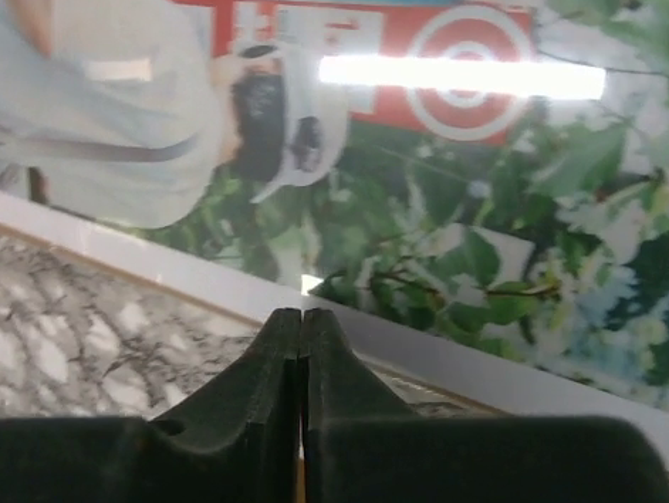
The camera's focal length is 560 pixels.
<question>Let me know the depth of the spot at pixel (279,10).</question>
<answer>5.4 inches.</answer>
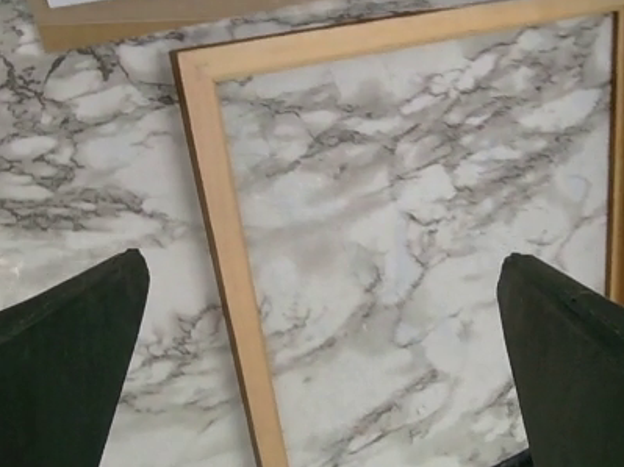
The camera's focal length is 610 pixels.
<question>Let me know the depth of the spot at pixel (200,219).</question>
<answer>13.7 inches.</answer>
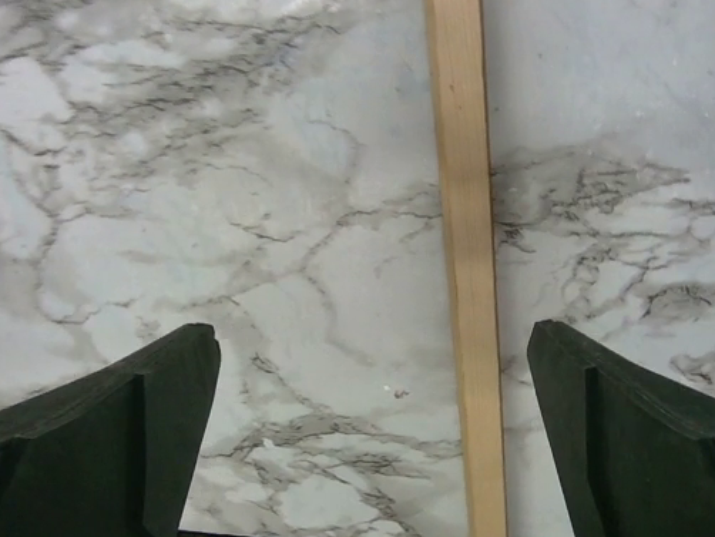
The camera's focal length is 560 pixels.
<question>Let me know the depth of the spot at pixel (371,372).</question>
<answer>10.5 inches.</answer>
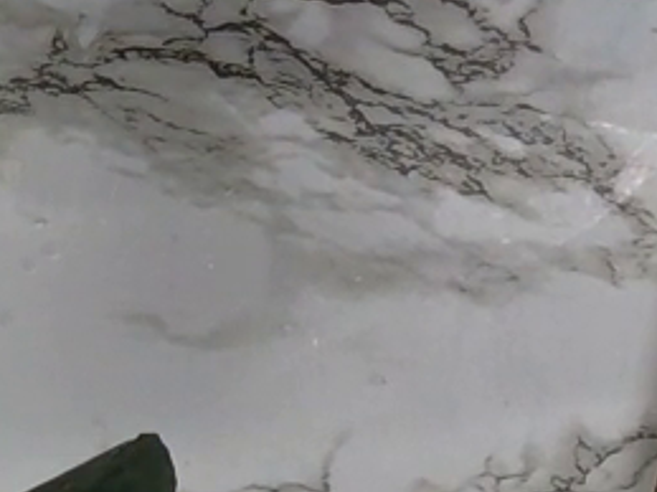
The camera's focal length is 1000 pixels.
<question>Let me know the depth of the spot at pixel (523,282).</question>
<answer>8.9 inches.</answer>
